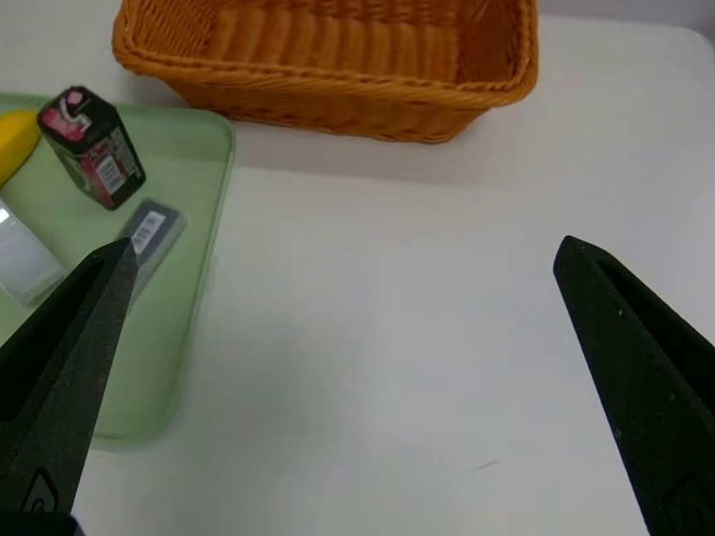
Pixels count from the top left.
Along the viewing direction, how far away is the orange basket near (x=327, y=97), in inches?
15.6
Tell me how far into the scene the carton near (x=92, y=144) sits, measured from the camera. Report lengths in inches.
13.3
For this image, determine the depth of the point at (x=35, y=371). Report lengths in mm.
81
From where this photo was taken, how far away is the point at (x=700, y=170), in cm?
46.6
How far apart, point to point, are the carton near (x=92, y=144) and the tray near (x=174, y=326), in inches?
5.2
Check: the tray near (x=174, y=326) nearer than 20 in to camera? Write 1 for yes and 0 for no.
1
